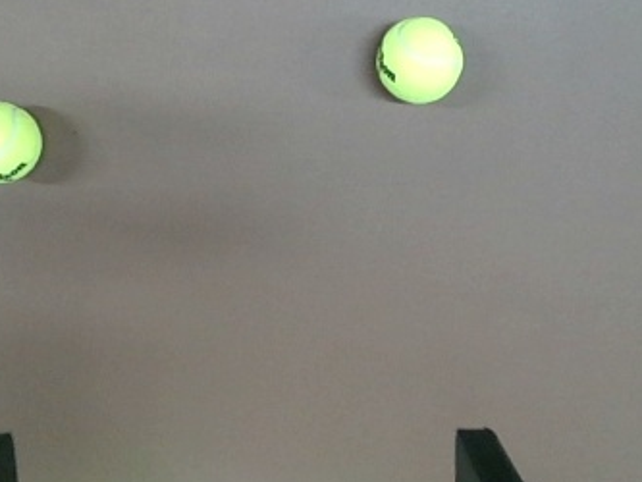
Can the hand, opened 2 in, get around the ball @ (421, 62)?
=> no
